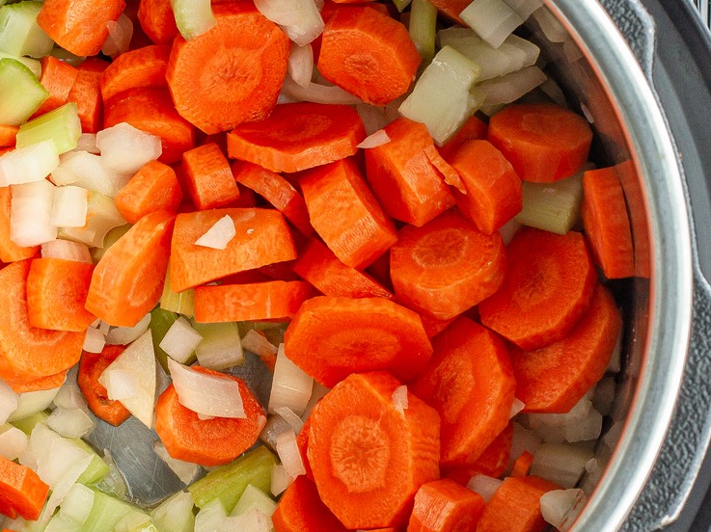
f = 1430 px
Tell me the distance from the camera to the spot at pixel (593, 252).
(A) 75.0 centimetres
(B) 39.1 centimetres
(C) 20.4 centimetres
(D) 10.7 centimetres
B
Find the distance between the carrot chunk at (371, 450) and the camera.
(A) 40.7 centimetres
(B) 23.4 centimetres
A
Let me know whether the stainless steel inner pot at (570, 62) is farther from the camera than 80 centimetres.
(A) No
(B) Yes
A
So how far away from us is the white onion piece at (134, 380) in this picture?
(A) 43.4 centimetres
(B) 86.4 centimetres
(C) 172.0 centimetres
A
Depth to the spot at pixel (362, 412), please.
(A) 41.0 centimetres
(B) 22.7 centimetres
A
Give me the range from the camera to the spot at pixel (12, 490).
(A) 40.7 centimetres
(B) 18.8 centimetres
A
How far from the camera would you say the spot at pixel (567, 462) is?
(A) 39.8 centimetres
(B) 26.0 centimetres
A
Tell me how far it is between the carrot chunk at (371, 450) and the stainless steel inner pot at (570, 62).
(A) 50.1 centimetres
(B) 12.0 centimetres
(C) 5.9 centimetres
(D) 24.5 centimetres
B
